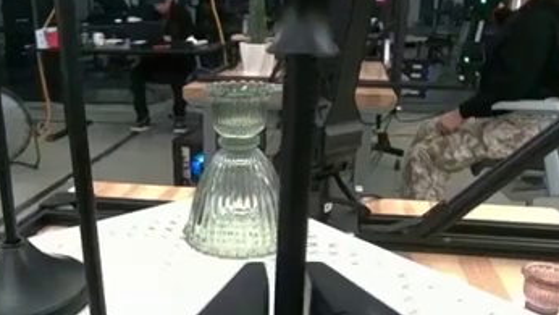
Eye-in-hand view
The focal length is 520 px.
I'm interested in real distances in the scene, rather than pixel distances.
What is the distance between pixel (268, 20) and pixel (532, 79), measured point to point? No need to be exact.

104 centimeters

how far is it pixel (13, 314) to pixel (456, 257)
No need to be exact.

55 centimeters

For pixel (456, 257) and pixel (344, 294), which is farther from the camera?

pixel (456, 257)

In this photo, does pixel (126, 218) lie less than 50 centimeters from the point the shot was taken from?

yes

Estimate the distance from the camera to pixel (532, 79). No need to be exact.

205 centimeters

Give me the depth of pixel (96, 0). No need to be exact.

473 centimeters

